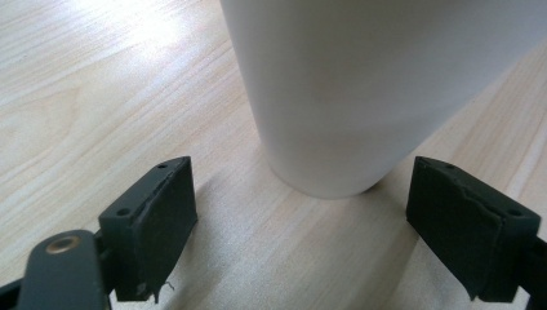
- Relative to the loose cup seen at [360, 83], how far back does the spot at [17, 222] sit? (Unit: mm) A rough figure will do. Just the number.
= 64
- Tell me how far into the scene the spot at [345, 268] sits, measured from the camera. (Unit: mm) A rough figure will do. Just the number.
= 100
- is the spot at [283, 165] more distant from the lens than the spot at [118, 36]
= no
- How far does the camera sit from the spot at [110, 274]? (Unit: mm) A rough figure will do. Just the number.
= 62
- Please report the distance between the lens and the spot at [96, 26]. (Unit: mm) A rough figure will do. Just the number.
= 181
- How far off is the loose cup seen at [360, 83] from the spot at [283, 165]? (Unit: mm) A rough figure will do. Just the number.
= 49
